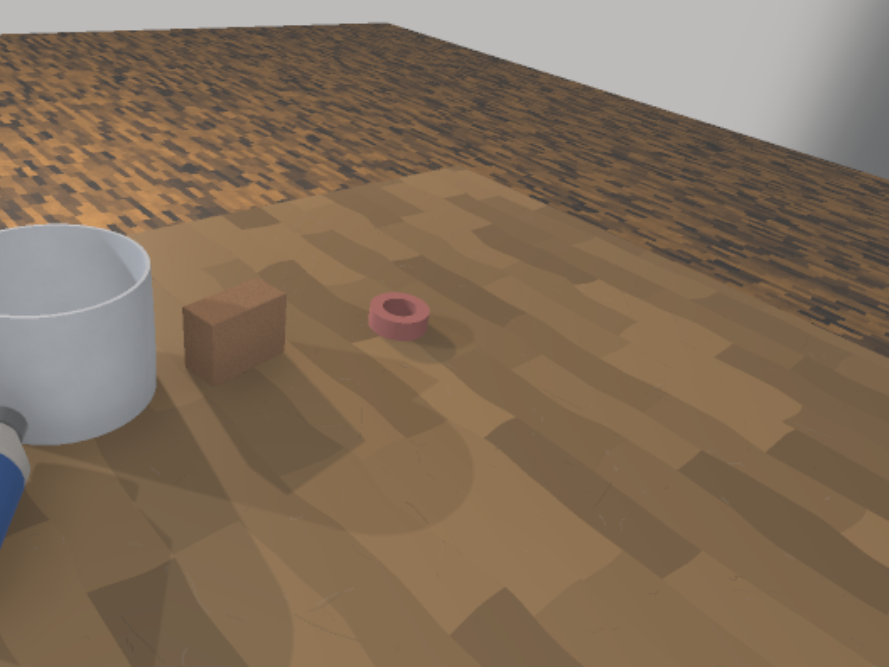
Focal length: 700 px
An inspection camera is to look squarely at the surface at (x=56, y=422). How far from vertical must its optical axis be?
about 87 deg
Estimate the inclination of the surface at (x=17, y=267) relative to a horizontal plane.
about 90 deg
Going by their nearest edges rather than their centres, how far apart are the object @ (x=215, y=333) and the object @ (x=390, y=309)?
about 3.5 inches
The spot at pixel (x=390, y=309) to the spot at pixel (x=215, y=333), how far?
about 7.8 inches
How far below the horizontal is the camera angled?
about 31 deg
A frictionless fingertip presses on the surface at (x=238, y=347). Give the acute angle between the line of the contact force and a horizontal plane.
about 0 deg
